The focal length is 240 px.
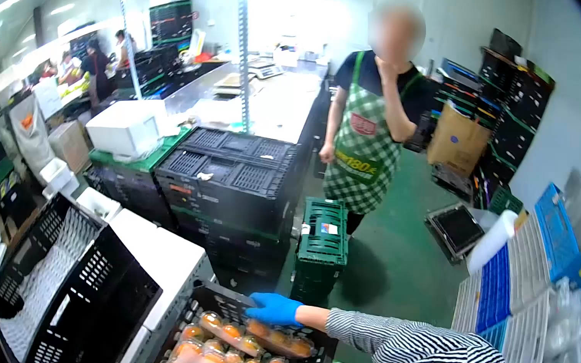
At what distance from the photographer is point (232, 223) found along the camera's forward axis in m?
1.10

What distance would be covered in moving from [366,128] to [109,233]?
106.1 cm

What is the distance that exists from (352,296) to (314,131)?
65.32 inches

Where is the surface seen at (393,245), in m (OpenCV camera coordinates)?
(1.071, 0.635, 2.187)

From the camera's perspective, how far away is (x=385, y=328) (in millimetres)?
308

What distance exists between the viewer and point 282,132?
4.589 feet

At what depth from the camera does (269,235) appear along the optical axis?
3.500 ft

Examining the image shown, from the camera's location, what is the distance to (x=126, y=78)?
2.81 meters

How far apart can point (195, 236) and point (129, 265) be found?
0.79 meters

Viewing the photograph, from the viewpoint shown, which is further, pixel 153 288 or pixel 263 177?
pixel 263 177

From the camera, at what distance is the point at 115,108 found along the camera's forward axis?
108.5 centimetres

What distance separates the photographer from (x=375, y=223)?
2.35m

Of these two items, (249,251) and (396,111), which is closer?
(396,111)

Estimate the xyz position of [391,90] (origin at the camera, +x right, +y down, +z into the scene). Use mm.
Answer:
(385, -347, 792)

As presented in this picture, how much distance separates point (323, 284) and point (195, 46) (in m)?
4.24

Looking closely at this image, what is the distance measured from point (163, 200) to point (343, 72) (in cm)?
117.2

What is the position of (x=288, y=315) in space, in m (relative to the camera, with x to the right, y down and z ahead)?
(-0.001, 0.239, 0.371)

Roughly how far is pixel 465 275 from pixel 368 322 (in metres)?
2.25

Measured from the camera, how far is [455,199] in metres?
2.46

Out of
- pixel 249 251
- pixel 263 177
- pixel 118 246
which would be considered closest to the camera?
pixel 118 246

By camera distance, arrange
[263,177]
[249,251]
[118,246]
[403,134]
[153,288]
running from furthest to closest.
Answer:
[249,251]
[263,177]
[403,134]
[153,288]
[118,246]

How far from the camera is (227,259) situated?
1377mm
